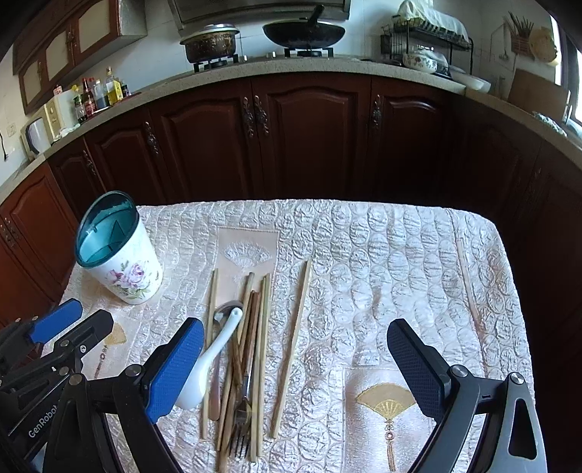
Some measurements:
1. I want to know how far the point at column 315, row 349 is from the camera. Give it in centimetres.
24.4
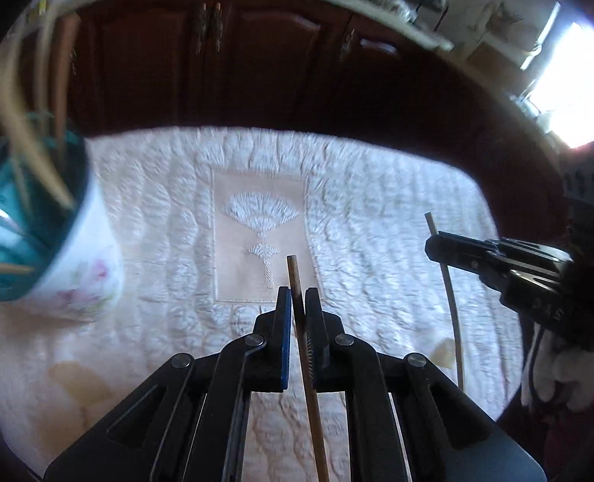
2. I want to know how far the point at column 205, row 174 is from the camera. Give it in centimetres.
21.6
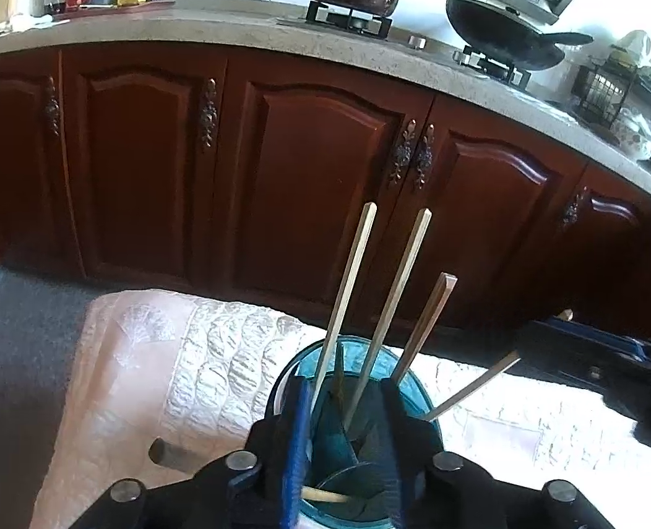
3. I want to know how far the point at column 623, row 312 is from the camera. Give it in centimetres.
87.9
